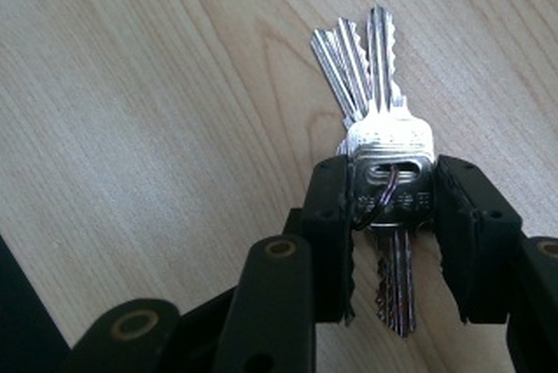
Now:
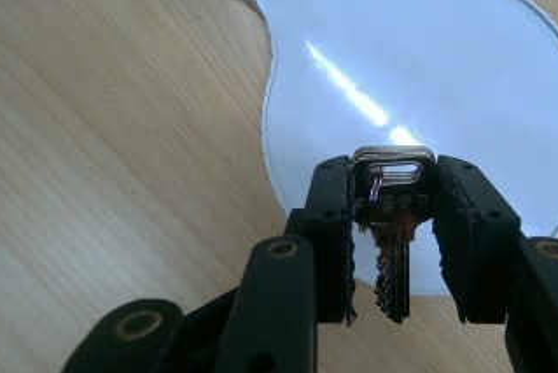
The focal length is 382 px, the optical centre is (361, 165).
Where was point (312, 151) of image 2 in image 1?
out of view
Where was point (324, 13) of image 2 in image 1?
out of view
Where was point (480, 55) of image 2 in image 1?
out of view
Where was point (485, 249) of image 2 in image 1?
on the gripper
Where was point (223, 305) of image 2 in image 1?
on the gripper
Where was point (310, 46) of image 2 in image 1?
out of view
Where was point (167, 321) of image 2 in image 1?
on the gripper
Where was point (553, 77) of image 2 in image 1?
out of view
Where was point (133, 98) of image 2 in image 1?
out of view
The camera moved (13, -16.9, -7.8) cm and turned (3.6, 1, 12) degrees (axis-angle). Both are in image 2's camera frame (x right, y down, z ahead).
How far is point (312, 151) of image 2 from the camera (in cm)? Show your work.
Match in image 1: out of view, so can't triangulate
Estimated depth ~ 19.0 cm
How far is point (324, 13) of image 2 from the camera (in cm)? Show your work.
Match in image 1: out of view, so can't triangulate
Estimated depth ~ 19.7 cm
